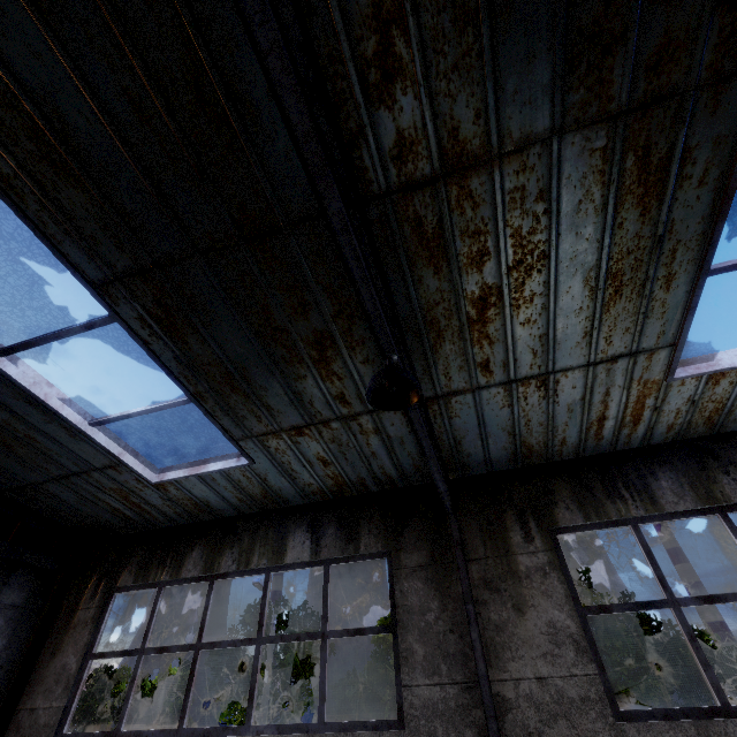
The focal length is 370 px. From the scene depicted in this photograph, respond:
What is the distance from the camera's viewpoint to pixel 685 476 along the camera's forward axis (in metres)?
5.38

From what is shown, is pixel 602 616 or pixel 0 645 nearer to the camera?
pixel 0 645

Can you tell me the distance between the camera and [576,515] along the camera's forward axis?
18.0 ft

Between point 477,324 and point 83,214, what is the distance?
4031 millimetres

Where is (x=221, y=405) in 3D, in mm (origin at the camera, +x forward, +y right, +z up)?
(5102, -2033, -518)

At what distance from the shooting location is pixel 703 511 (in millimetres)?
5102

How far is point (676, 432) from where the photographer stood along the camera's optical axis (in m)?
5.58

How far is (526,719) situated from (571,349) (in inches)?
172

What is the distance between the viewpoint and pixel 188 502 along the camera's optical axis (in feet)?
22.6

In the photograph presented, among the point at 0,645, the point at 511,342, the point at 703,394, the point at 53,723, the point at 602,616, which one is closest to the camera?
the point at 511,342

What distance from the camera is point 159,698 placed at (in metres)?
25.2

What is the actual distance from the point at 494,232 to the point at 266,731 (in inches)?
272

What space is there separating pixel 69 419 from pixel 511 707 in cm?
686

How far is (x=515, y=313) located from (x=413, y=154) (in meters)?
2.02

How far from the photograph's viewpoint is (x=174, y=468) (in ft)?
21.0

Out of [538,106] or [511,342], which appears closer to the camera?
[538,106]

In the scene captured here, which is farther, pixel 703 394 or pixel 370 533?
pixel 370 533

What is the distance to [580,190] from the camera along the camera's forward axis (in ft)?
10.7

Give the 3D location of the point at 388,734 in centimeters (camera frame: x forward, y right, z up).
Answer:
(459, 25, -455)

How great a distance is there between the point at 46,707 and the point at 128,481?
375 centimetres

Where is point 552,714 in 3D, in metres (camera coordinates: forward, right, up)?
(4.28, 2.13, -4.02)

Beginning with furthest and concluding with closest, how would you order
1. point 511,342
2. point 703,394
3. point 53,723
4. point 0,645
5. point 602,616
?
point 602,616 → point 0,645 → point 53,723 → point 703,394 → point 511,342

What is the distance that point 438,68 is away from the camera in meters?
2.68
